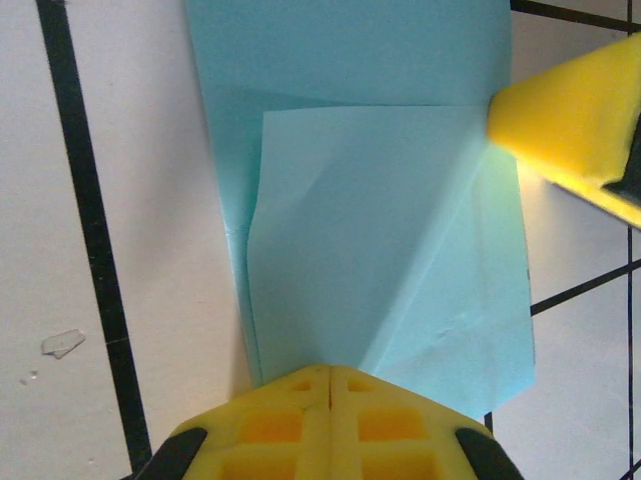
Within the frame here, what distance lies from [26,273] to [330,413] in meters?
0.056

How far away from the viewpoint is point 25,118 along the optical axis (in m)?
0.063

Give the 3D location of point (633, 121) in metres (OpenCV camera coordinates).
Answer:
(0.069, -0.027, 0.086)

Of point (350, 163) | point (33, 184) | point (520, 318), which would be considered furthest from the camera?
point (520, 318)

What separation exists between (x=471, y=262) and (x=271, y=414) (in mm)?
77

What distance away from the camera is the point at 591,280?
0.158 metres

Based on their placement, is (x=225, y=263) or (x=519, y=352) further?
(x=519, y=352)

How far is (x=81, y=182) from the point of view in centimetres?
6.8

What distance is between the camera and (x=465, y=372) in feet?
0.399

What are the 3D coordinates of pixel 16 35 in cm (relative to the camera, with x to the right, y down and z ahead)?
(-4.7, -3.3, 6.2)

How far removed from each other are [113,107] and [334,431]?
67 mm

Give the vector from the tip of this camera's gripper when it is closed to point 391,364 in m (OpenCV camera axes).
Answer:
(0.018, -0.001, 0.012)

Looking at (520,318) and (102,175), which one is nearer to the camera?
(102,175)

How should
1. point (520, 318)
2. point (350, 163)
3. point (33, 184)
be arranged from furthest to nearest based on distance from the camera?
point (520, 318) → point (350, 163) → point (33, 184)

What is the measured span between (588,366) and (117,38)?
193mm

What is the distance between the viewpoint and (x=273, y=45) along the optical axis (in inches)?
3.28

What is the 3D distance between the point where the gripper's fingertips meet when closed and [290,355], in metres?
0.012

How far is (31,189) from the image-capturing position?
0.210 feet

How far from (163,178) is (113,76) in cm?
1.9

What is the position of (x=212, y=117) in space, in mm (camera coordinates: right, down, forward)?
(-21, -25, 78)

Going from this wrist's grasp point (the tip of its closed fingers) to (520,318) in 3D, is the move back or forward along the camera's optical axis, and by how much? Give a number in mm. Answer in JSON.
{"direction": "forward", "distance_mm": 41}

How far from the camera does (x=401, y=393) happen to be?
7.7 centimetres

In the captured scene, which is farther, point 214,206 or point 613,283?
point 613,283

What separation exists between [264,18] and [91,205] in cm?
5.1

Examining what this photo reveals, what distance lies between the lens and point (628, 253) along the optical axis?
17.2 cm

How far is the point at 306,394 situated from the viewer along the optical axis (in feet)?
0.250

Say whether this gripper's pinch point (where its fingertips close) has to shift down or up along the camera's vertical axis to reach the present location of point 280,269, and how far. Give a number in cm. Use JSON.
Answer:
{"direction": "up", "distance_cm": 2.8}
